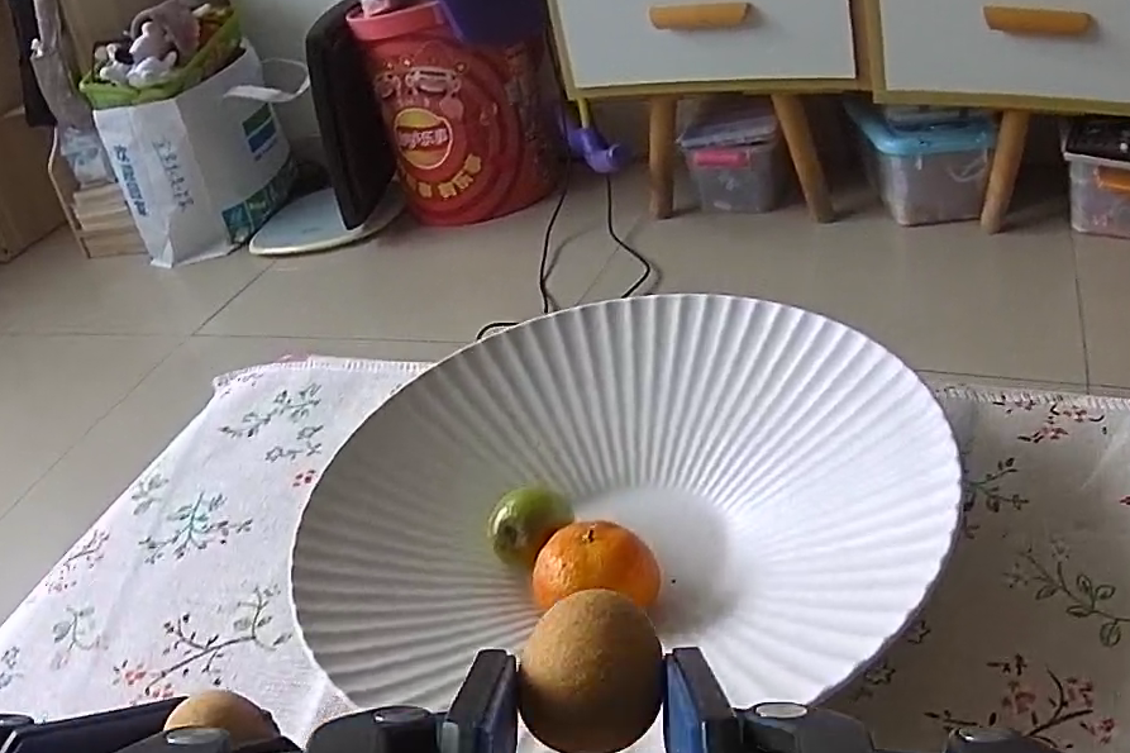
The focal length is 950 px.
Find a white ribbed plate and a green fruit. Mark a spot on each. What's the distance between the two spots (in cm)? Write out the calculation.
White ribbed plate: pixel (787, 470), depth ~ 30.7 cm
Green fruit: pixel (528, 515), depth ~ 29.2 cm
Offset across the image ~ 8.5 cm
Depth offset = 30.7 - 29.2 = 1.5 cm
Distance = sqrt(offset across the image**2 + depth offset**2) = sqrt(8.5**2 + 1.5**2) = 8.6 cm
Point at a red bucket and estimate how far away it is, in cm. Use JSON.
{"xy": [471, 117], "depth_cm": 126.1}
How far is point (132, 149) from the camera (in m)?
1.372
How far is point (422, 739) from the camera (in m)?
0.100
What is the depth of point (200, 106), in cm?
134.4
